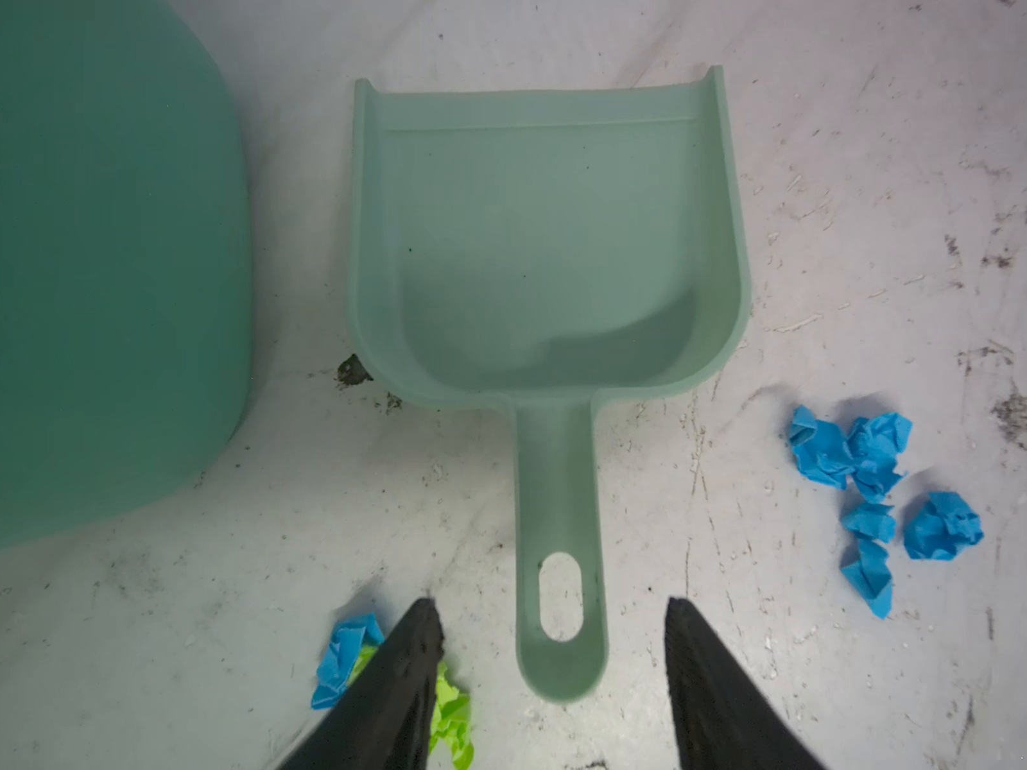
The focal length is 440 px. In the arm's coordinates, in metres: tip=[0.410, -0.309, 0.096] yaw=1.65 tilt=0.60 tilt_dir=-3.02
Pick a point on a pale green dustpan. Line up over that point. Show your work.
Pale green dustpan: pixel (544, 254)
Where the gripper would land: (558, 545)
Error right in the picture ≈ -0.004 m
Error up in the picture ≈ 0.109 m
Picture right, in the arm's axes = (cos(yaw), sin(yaw)) = (cos(1.65), sin(1.65)) = (-0.079, 0.997)
Picture up, in the arm's axes = (-sin(yaw), cos(yaw)) = (-0.997, -0.079)
Move = error right × picture right + error up × picture up = -0.004 × (-0.079, 0.997) + 0.109 × (-0.997, -0.079) = (-0.108, -0.013) m
Target = tip + move = (0.410, -0.309) + (-0.108, -0.013) = (0.302, -0.322) m
Length of the move = √((-0.108)² + (-0.013)²) = 0.109 m
Lined up before the move (within 0.02 m)? 0.109 ≥ 0.02, so no
